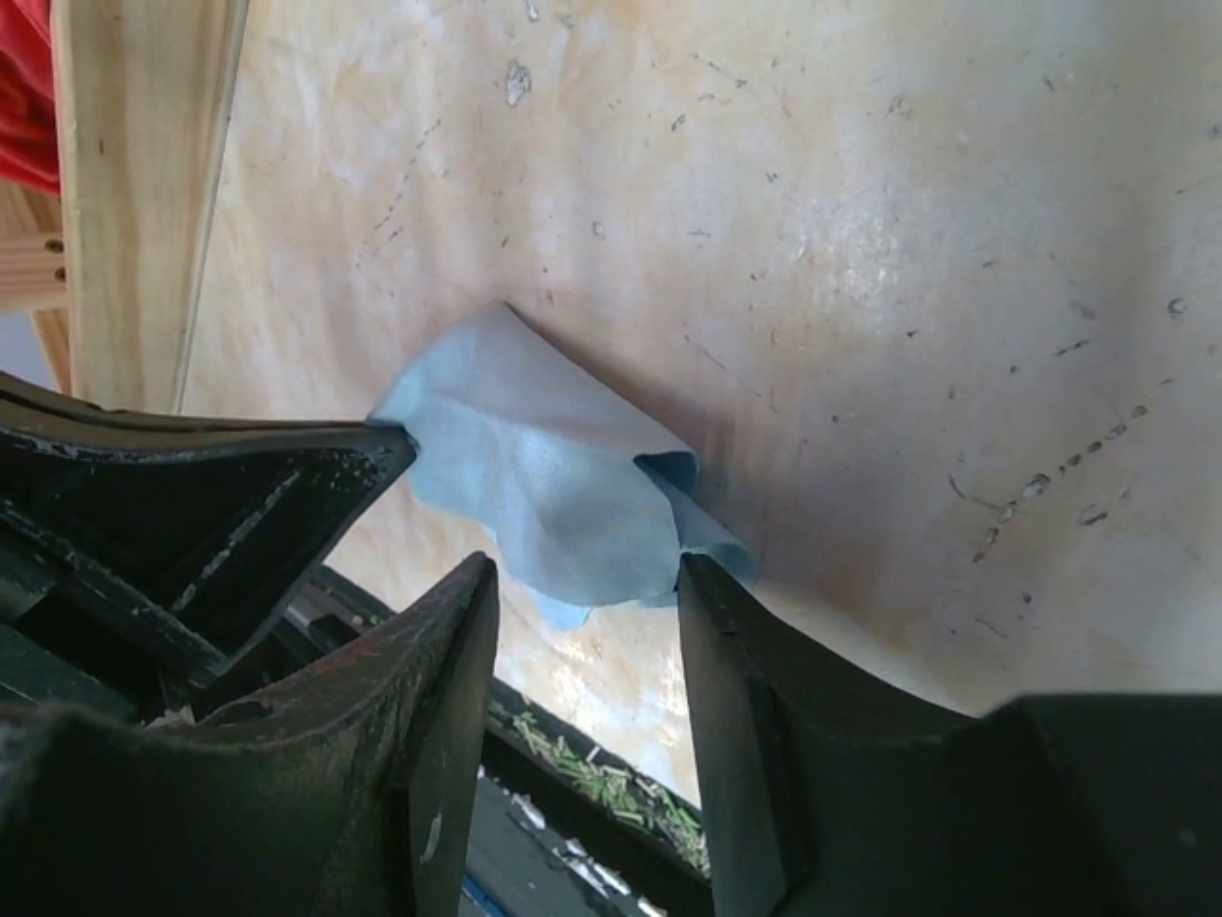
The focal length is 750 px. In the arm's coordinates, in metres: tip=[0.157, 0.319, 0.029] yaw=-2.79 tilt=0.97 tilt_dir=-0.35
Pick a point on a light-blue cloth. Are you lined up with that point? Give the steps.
Light-blue cloth: at (575, 478)
Spot straight below the gripper: (626, 553)
Offset right in the picture ≈ -0.013 m
Offset up in the picture ≈ 0.013 m
Picture right, in the arm's axes = (cos(yaw), sin(yaw)) = (cos(-2.79), sin(-2.79)) = (-0.939, -0.344)
Picture up, in the arm's axes = (-sin(yaw), cos(yaw)) = (0.344, -0.939)
Move = offset right · picture right + offset up · picture up = -0.013 · (-0.939, -0.344) + 0.013 · (0.344, -0.939) = (0.017, -0.008) m
New position = tip + move = (0.157, 0.319) + (0.017, -0.008) = (0.174, 0.311) m
Length of the move = √(0.017² + (-0.008)²) = 0.019 m
Lined up (within 0.02 m)? 0.019 < 0.02, so yes
